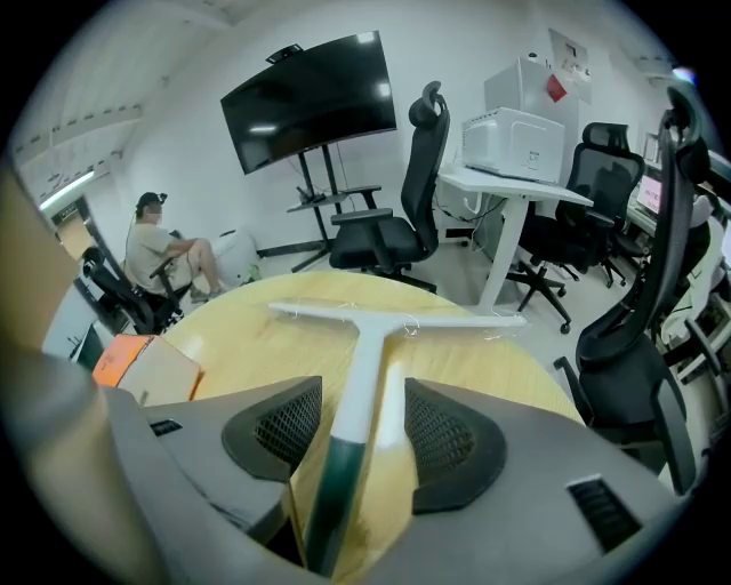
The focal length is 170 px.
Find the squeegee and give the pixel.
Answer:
(376, 322)

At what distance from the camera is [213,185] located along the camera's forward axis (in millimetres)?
1879

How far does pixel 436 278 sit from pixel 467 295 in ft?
1.172

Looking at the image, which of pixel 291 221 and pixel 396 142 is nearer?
pixel 396 142

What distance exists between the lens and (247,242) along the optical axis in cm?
233.8

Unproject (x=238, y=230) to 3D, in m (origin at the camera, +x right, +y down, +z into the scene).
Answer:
(-1.787, -0.989, 2.172)

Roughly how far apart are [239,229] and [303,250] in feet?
3.471

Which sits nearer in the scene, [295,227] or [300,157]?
[300,157]

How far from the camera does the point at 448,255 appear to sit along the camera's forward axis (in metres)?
1.914

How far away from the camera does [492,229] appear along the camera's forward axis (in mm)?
1533

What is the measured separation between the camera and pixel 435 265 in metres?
1.817

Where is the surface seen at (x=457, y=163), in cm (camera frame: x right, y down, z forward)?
(74.0, -99.0, 99.4)

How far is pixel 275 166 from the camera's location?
1730 millimetres

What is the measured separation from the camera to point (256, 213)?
2174mm

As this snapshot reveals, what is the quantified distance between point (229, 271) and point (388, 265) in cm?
227.4

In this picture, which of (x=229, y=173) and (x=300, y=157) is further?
(x=229, y=173)

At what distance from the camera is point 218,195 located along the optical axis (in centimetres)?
199.0

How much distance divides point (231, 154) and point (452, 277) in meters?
3.187
